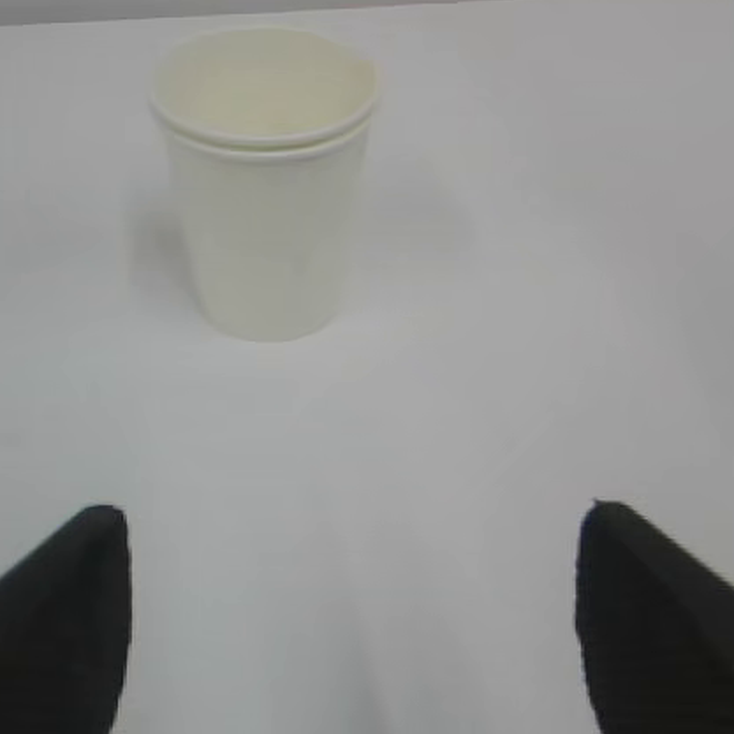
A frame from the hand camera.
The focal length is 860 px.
gripper centering move for the cup near (268, 176) ... left: 2 cm and up: 3 cm
fingertips to the cup near (268, 176) along approach axis ... 15 cm
